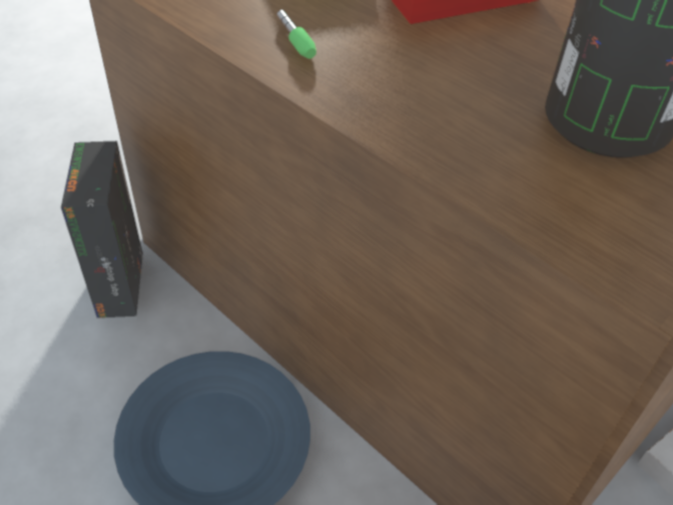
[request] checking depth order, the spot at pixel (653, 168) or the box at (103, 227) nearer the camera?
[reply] It looks like the spot at pixel (653, 168) is nearer.
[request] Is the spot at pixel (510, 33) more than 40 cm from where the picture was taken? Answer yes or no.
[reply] yes
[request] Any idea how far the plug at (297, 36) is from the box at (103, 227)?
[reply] Approximately 26.4 cm.
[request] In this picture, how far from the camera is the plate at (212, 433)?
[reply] About 66.4 cm from the camera.
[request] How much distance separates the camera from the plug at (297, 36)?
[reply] Estimated at 50.4 cm.
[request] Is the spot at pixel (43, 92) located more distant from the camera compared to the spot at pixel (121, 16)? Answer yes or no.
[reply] yes
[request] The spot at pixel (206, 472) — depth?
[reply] Depth: 63.9 cm.
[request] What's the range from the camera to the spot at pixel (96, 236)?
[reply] 66.1 cm, roughly.
